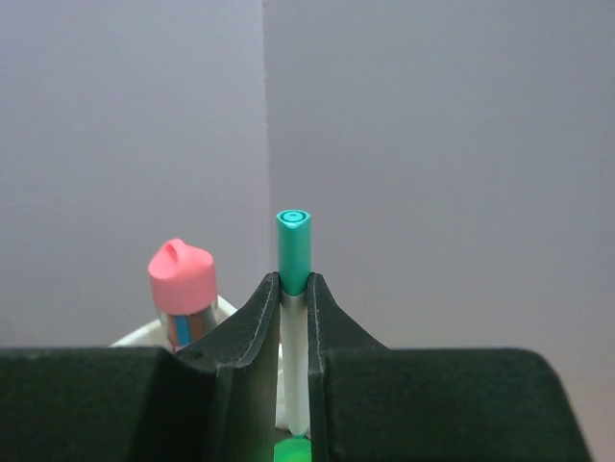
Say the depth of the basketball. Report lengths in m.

No basketball visible.

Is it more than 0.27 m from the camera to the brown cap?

Brown cap not found.

At which pixel can you see a teal cap, and how far away, in m?

(293, 248), 0.129 m

